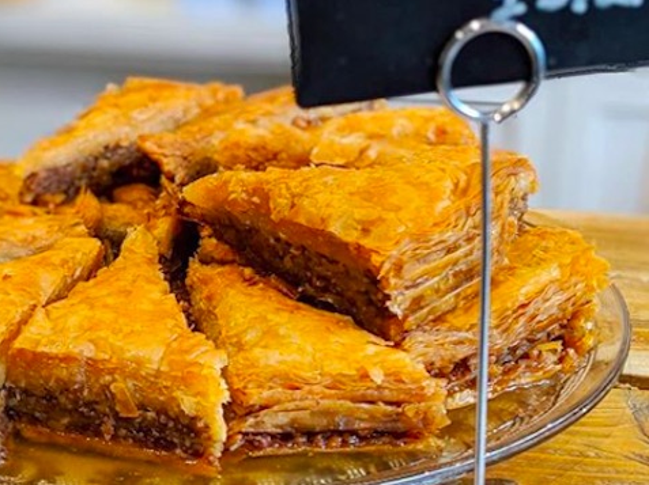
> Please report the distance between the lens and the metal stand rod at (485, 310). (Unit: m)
Maybe 0.509 m.
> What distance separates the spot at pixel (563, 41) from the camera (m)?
It's 0.490 m away.
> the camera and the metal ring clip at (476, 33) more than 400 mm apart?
Yes.
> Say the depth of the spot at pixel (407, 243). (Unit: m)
Around 0.547 m.
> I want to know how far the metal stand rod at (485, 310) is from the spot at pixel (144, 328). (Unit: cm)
11.6 cm or so.
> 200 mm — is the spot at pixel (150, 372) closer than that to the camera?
No.
